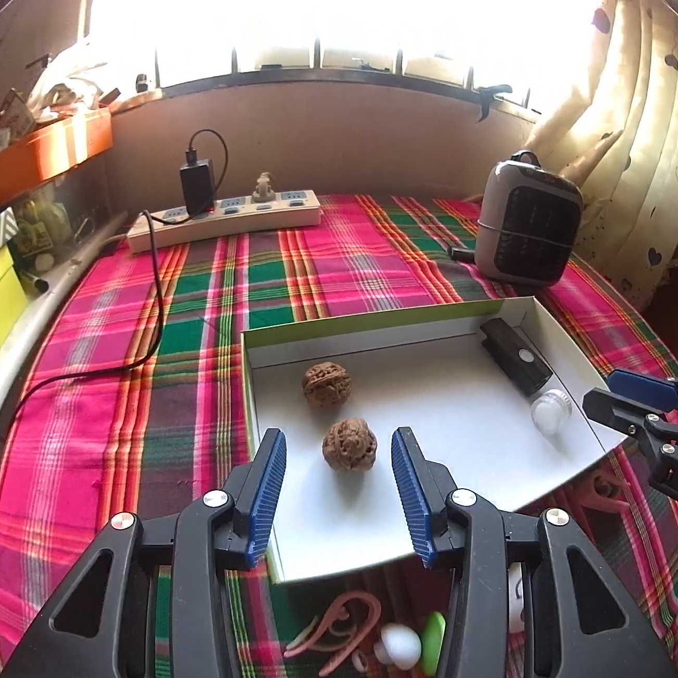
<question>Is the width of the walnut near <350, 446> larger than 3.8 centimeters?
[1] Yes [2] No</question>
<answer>[2]</answer>
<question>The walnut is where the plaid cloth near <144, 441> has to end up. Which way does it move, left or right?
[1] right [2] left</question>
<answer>[1]</answer>
